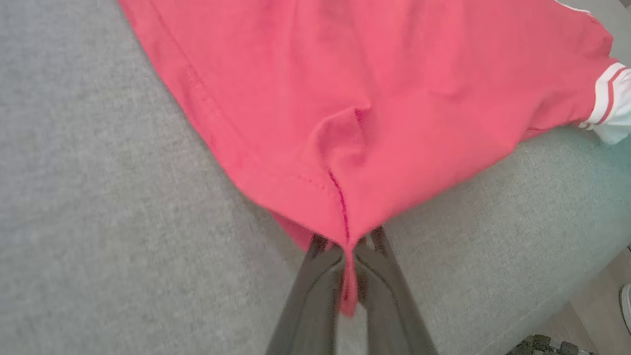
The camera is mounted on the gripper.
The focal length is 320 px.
depth check: point <156, 268> vs point <35, 39>, which is farther
Answer: Point <35, 39>
Point <236, 140> and point <35, 39>: distance?
Answer: Around 10.5 centimetres
How far back from the lens is point <236, 140>?
Answer: Around 15.6 centimetres
What is the Euclidean distance between point <276, 259> and point <554, 25>?
Answer: Around 34.3 centimetres
is point <13, 192> closer than 29 centimetres to the camera
True or false?
Answer: True
Distance of point <554, 25> from the lens?
Answer: Around 28.5 centimetres
